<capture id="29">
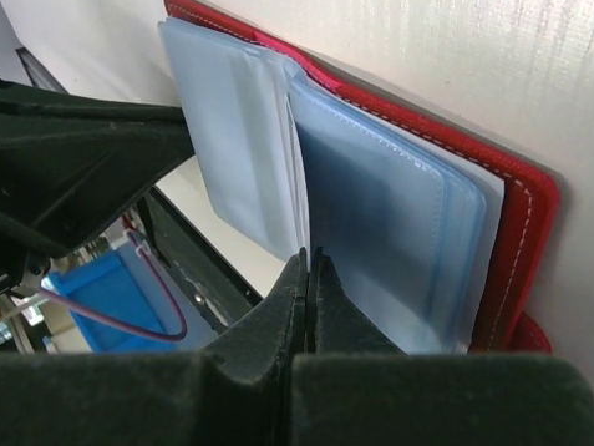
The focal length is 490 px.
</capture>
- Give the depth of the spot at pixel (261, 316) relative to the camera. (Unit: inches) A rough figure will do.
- 4 in from the camera.
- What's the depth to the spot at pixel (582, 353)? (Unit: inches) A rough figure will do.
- 4 in, roughly.
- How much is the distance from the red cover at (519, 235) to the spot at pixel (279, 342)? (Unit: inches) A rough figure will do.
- The distance is about 2 in.
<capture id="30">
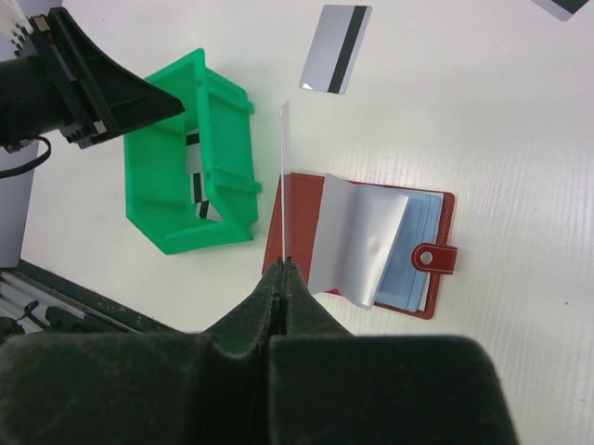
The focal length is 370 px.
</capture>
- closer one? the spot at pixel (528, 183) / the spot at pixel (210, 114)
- The spot at pixel (528, 183) is in front.
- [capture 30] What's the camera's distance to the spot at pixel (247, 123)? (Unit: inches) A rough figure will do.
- It's 16 in away.
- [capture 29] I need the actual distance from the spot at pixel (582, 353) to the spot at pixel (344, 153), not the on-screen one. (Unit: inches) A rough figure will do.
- My estimate is 3 in.
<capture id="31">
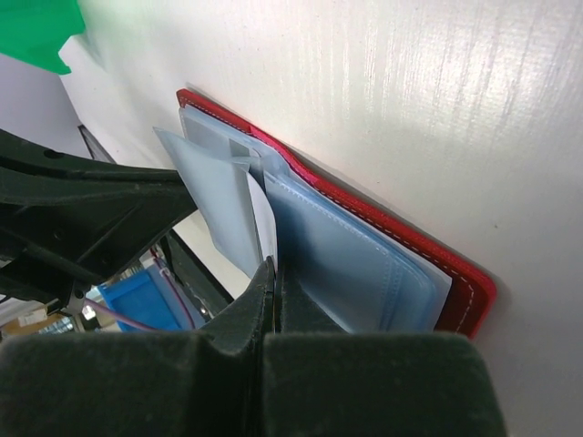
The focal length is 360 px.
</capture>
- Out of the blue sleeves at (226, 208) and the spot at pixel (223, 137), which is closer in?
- The spot at pixel (223, 137) is nearer.
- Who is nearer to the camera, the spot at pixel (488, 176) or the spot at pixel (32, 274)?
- The spot at pixel (488, 176) sits closer.
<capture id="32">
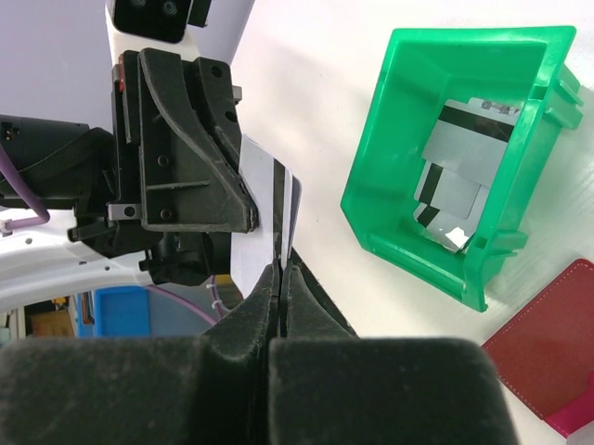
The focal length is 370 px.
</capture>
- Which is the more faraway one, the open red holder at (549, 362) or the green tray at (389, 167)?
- The green tray is the farther one.
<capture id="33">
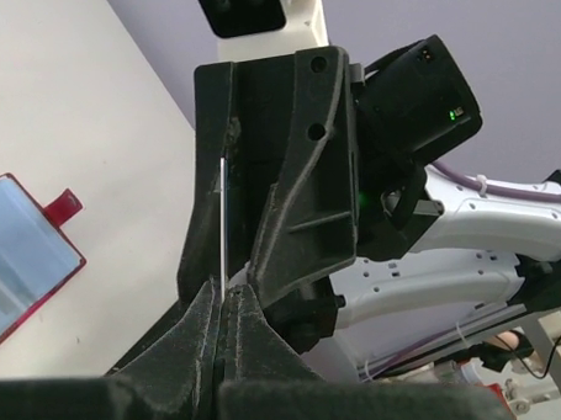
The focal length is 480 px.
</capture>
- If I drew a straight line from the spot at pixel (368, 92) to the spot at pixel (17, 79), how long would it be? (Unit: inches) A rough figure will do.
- It comes to 15 in.
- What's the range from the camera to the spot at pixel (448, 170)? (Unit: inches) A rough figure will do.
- Estimated at 16 in.
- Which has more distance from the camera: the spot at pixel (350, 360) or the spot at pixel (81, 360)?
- That would be the spot at pixel (350, 360).
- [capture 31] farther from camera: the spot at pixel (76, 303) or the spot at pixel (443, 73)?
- The spot at pixel (76, 303) is the more distant one.
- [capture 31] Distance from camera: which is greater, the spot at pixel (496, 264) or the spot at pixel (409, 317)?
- I think the spot at pixel (409, 317).
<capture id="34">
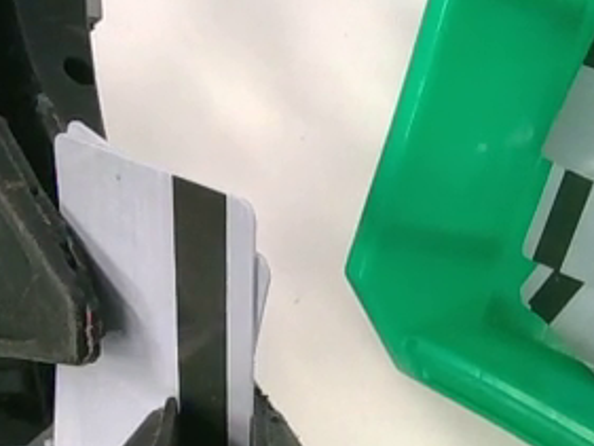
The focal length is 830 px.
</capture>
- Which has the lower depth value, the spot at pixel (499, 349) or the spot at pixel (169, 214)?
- The spot at pixel (169, 214).
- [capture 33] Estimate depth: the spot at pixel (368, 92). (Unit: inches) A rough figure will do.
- 12 in from the camera.
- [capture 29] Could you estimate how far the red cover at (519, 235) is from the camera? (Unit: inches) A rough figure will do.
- About 4 in.
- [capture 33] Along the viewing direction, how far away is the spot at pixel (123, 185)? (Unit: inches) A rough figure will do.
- 21 in.
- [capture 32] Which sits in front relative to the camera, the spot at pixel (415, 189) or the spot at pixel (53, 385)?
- Pretty sure it's the spot at pixel (53, 385).
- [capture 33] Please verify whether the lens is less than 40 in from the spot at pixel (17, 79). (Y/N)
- Y.
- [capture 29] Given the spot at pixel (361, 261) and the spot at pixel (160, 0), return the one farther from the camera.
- It's the spot at pixel (160, 0).
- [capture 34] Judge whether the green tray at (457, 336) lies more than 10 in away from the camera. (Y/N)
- Y.
